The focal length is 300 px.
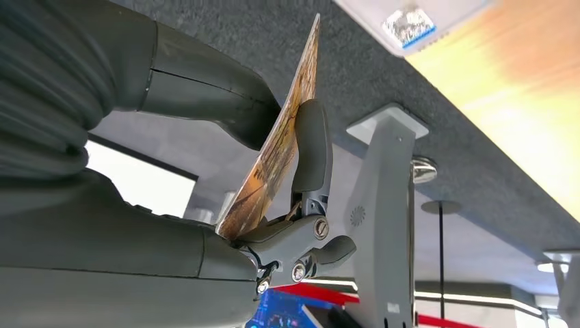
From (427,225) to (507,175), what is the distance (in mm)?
985

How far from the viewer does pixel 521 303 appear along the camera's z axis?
12.249ft

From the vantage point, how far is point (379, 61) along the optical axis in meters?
1.141

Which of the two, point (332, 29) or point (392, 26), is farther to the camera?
point (332, 29)

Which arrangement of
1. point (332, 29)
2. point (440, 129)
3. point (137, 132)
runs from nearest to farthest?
point (332, 29), point (440, 129), point (137, 132)

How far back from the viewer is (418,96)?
126.8cm

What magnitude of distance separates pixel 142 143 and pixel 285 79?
1370 millimetres

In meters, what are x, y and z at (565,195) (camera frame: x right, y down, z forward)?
(0.342, 0.034, 0.361)

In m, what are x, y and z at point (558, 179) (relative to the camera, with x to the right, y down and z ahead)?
(0.309, 0.013, 0.335)

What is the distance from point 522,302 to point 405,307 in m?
3.914

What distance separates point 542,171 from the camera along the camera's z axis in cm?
32.7

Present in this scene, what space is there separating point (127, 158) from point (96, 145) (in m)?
0.227

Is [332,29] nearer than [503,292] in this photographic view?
Yes

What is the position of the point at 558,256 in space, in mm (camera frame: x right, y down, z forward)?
(2413, 798, 2619)

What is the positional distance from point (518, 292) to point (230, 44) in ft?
15.212

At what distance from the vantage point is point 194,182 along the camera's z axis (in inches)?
100.55

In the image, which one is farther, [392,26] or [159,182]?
[159,182]

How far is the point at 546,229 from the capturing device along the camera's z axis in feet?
7.294

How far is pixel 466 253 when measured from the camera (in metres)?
3.036

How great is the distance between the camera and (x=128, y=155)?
2.272 metres

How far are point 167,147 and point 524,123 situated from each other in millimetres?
2178

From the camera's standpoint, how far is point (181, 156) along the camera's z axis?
2243mm

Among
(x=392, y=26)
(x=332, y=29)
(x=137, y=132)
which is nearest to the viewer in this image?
(x=392, y=26)
